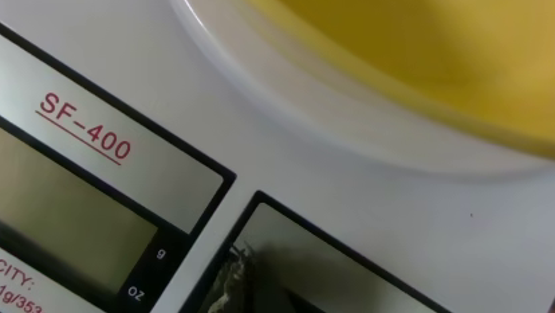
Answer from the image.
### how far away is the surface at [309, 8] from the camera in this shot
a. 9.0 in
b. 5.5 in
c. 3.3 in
c. 3.3 in

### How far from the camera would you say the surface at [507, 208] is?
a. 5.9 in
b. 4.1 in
b. 4.1 in

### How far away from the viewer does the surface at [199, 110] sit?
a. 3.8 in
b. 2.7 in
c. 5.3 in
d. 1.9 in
a. 3.8 in

